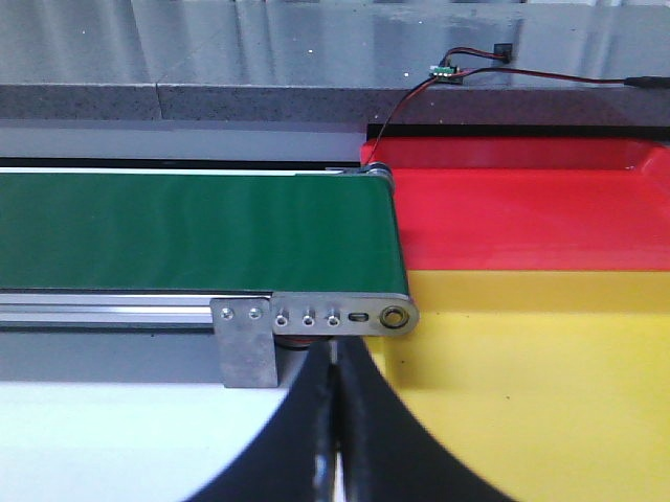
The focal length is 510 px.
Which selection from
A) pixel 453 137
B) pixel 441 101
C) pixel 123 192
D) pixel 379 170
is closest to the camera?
pixel 123 192

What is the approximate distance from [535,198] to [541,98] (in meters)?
0.10

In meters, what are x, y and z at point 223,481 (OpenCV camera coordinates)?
(-0.013, 0.030, 0.065)

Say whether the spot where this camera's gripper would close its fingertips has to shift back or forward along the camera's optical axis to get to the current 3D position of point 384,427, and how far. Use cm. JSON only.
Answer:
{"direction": "back", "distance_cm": 3.9}

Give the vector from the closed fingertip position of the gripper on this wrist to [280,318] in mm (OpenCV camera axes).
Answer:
(-32, 12, 169)

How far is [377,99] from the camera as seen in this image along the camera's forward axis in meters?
0.53

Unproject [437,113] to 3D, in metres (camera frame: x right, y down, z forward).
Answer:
(0.110, -0.131, 0.540)

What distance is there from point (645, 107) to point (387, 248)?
37.8 centimetres

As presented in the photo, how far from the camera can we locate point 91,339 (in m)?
0.36

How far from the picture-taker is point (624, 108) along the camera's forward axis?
1.744 feet

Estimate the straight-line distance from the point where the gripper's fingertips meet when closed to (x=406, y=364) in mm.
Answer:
226

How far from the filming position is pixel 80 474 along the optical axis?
270 millimetres

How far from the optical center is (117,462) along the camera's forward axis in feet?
0.91

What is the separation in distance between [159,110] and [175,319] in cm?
32.5

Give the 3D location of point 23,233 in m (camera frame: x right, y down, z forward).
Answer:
(-0.201, -0.003, 0.339)

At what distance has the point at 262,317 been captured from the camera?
0.946 feet

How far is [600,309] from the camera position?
371 millimetres

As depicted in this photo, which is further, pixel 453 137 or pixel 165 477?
pixel 453 137

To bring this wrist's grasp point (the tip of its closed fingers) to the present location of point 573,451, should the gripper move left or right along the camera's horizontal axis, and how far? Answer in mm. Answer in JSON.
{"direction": "right", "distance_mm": 126}

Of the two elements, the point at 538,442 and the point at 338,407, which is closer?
the point at 338,407

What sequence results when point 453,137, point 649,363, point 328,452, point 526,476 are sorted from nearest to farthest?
point 328,452 < point 526,476 < point 649,363 < point 453,137

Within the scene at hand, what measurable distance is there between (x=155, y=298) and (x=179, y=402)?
69 millimetres

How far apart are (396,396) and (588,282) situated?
1.071 ft

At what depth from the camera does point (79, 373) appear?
1.085 feet

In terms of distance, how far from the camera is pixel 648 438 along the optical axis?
0.28 metres

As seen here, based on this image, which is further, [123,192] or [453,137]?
[453,137]

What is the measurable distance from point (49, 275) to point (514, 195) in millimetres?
423
